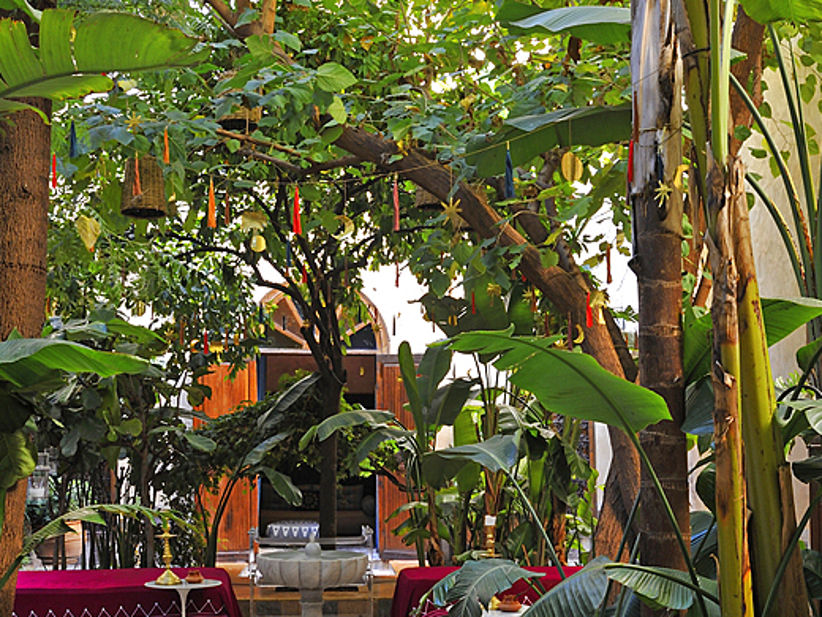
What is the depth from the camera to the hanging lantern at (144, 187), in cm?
562.9
